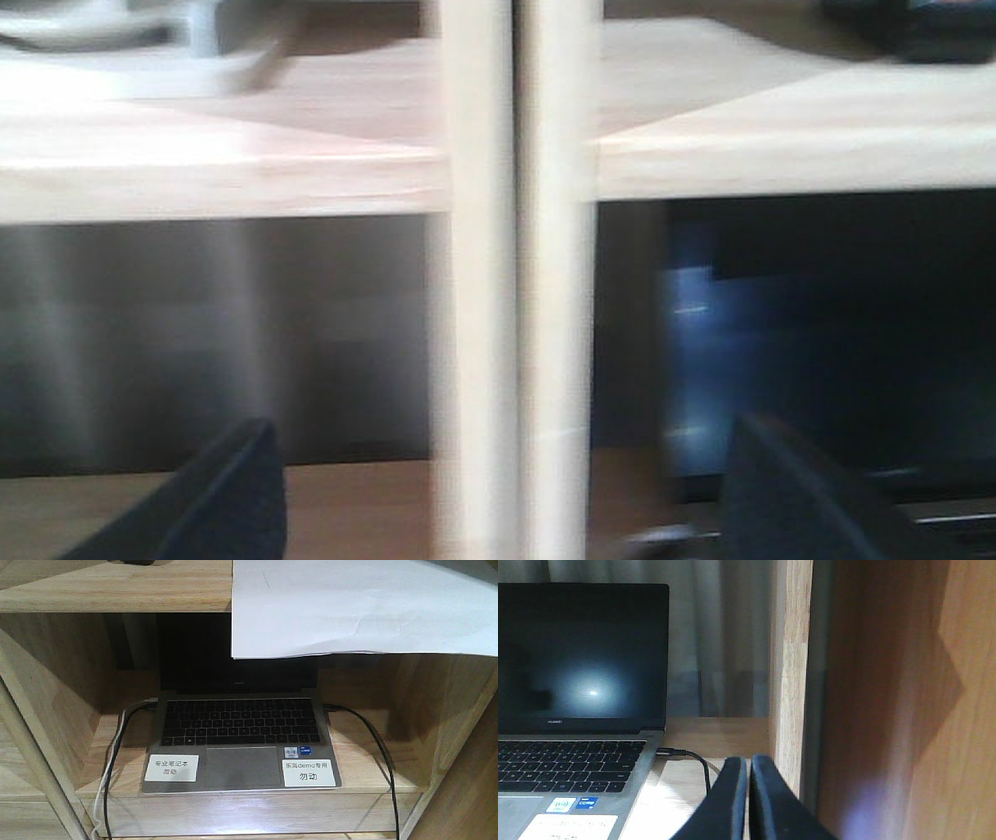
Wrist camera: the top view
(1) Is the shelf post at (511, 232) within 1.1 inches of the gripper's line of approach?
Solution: yes
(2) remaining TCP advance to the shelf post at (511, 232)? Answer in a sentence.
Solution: The shelf post at (511, 232) lies ahead of the gripper tips, along the gripper axis, by 14.6 centimetres.
